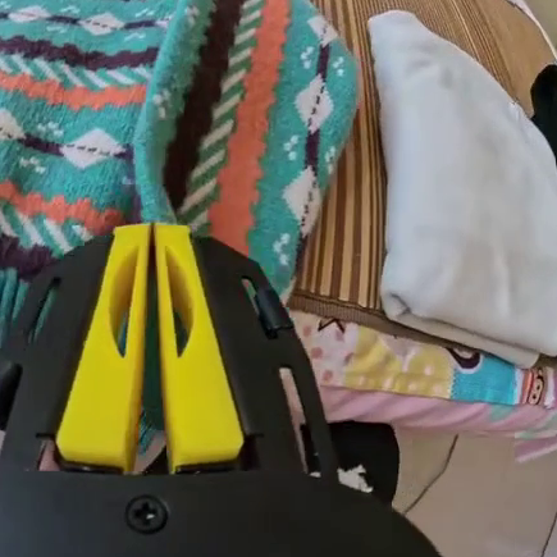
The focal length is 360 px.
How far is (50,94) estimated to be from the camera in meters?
0.23

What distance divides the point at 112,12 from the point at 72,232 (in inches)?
9.73

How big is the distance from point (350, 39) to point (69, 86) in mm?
353

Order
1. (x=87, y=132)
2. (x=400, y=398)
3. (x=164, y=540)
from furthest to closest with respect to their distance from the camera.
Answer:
(x=400, y=398)
(x=87, y=132)
(x=164, y=540)

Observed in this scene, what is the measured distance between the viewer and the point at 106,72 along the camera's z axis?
0.25 metres

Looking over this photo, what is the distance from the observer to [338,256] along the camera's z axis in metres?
0.32

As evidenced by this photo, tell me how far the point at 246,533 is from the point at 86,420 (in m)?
0.04

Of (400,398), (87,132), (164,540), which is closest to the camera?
(164,540)

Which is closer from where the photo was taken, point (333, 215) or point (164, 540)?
point (164, 540)

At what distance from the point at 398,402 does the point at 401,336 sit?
6.0cm

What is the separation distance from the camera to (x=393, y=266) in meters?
0.31

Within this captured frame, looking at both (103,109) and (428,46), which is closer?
(103,109)

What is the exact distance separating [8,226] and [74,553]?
0.771ft

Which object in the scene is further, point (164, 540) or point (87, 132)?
point (87, 132)

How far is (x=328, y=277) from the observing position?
316mm

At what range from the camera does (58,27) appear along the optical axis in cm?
24.3

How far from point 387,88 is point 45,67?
34.9cm

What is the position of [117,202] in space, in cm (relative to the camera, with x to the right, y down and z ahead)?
(-10.8, -5.1, 22.2)

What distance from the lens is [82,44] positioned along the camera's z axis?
0.25 metres

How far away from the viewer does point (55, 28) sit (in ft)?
0.79

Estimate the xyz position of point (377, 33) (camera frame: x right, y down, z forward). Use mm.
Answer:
(150, -298, 403)

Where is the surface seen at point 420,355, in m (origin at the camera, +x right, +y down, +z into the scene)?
(0.138, 0.072, 0.339)

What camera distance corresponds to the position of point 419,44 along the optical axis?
37.9 cm
